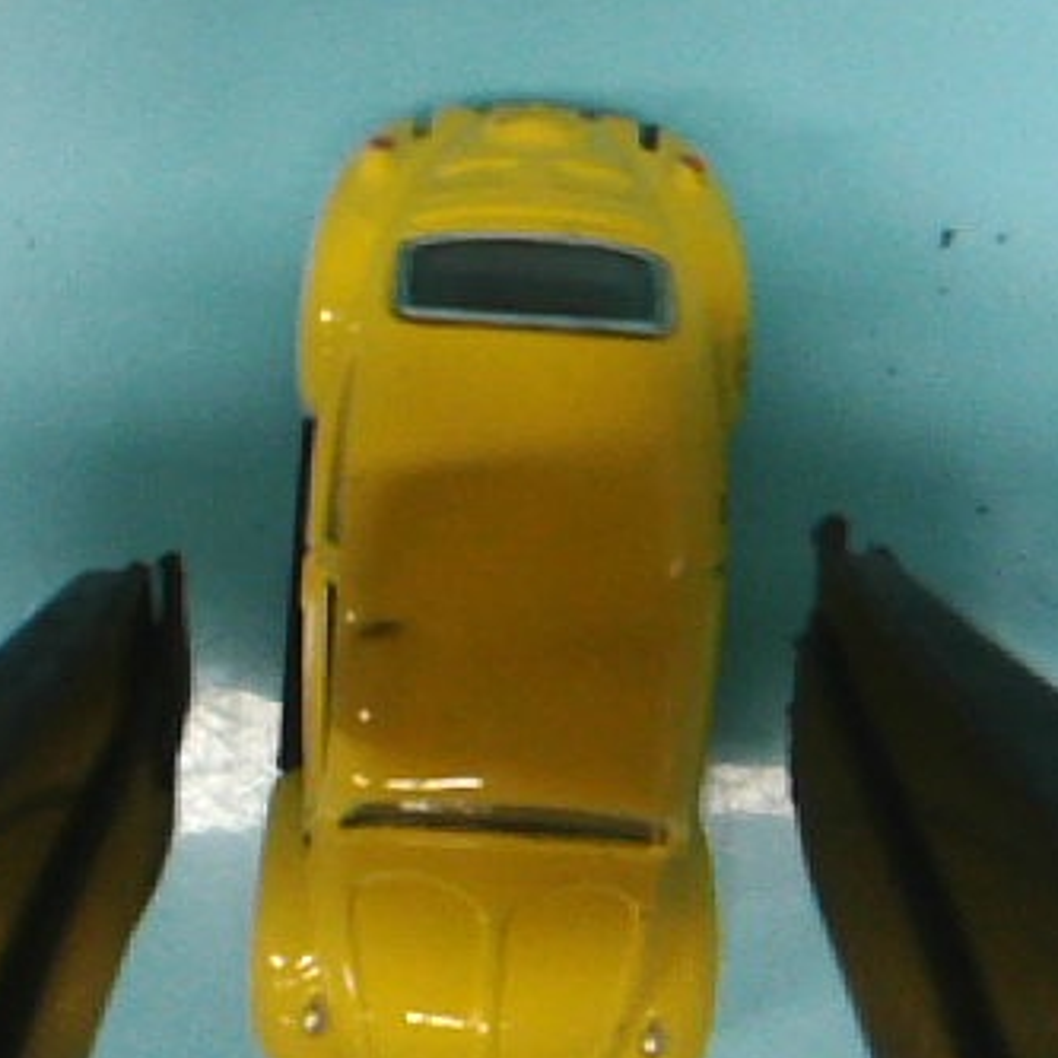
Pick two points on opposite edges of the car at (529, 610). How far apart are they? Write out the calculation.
True size: about 4.0 cm
Edge pixels: (293, 592), (720, 625)
Apparent size = sqrt((720 - 293)^2 + (625 - 592)^2) = 428 px
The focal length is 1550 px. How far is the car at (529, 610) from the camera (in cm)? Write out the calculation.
Distance = focal length * true size / apparent size = 1550 * 4.0 / 428 = 14.5 cm
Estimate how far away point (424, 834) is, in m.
0.14
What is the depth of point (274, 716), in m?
0.18
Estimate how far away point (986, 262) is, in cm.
17.8
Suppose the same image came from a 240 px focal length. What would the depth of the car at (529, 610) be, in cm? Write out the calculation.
Distance = focal length * true size / apparent size = 240 * 4.0 / 428 = 2.2 cm
